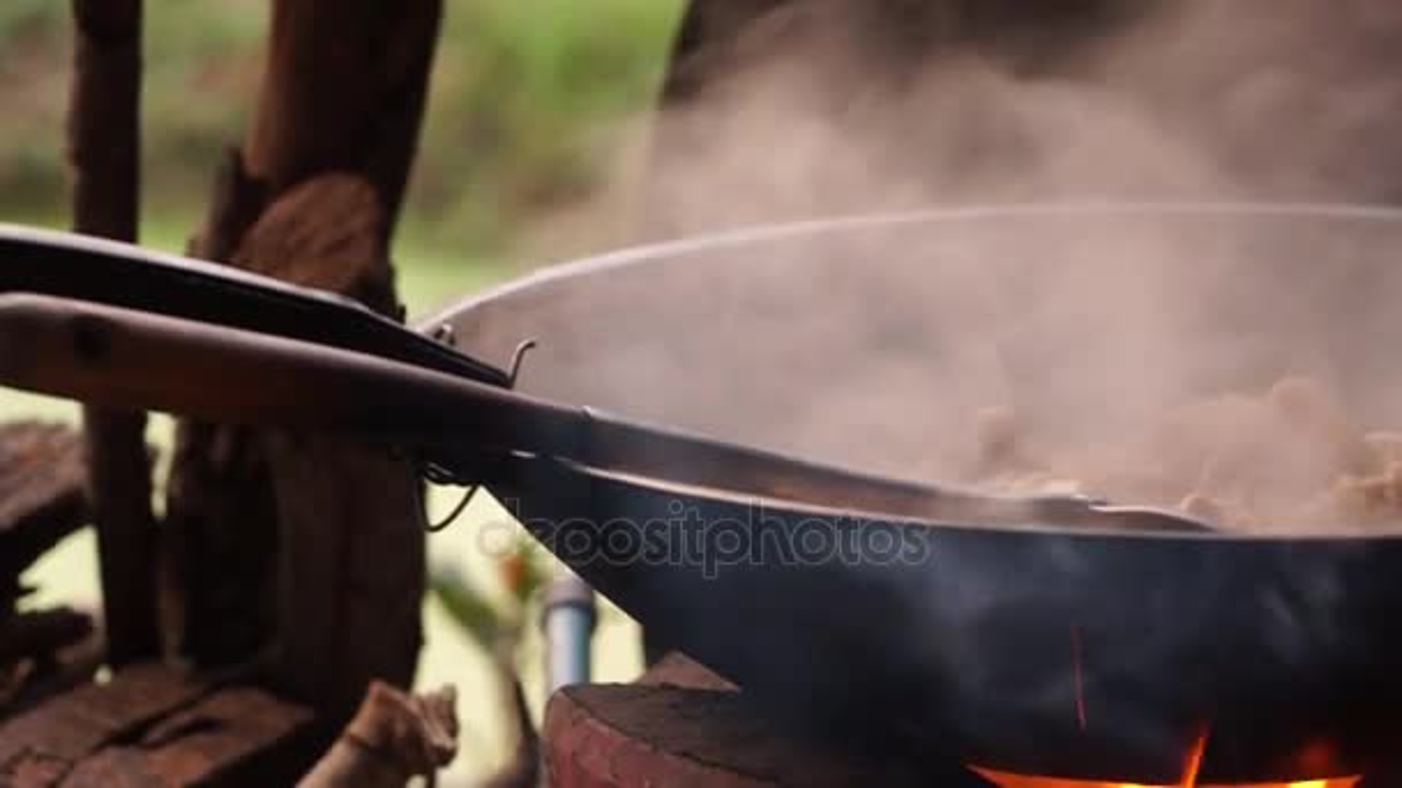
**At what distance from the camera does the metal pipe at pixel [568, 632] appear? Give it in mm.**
1359 mm or so.

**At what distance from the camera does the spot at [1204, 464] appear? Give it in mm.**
1178 mm or so.

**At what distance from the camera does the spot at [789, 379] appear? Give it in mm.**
1279 mm or so.

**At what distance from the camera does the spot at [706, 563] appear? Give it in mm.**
1047 mm or so.

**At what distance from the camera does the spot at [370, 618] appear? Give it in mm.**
1504 mm or so.

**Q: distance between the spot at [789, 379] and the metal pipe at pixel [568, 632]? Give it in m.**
0.162 m or so.

